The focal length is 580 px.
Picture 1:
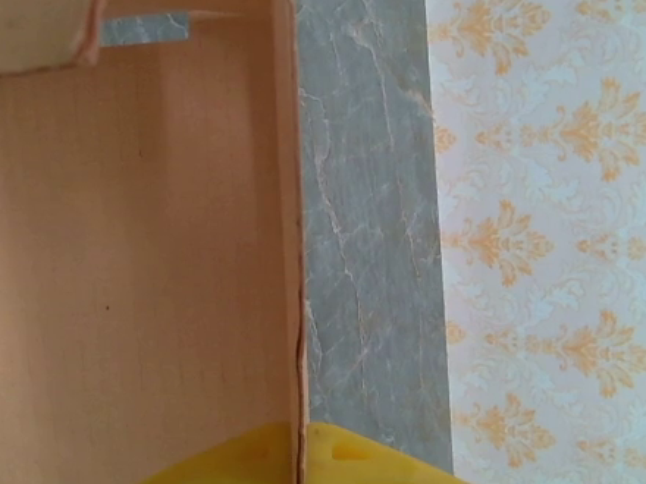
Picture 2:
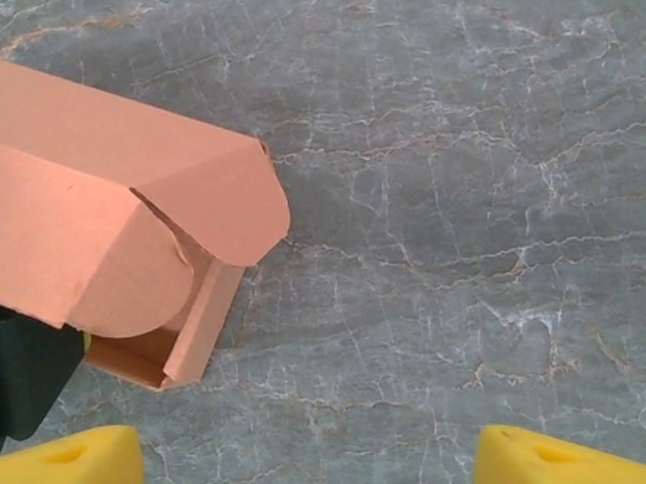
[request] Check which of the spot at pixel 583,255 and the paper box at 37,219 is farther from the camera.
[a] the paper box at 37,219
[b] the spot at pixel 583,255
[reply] [b] the spot at pixel 583,255
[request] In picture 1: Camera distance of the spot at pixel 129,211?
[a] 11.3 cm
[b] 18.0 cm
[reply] [a] 11.3 cm
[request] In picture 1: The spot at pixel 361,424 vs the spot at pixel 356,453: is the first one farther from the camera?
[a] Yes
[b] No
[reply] [a] Yes
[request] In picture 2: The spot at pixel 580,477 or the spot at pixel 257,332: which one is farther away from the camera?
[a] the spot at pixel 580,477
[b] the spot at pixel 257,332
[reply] [b] the spot at pixel 257,332
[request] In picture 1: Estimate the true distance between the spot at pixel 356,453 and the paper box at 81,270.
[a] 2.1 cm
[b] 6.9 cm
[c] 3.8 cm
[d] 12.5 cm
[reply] [b] 6.9 cm
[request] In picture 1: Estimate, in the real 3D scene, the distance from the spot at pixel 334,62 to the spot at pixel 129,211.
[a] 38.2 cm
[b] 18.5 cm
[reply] [b] 18.5 cm
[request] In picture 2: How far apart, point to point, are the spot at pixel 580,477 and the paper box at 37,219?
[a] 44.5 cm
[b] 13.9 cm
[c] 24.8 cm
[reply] [b] 13.9 cm
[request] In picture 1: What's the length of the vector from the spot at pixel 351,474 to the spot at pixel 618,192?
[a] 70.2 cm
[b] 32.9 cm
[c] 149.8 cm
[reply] [b] 32.9 cm
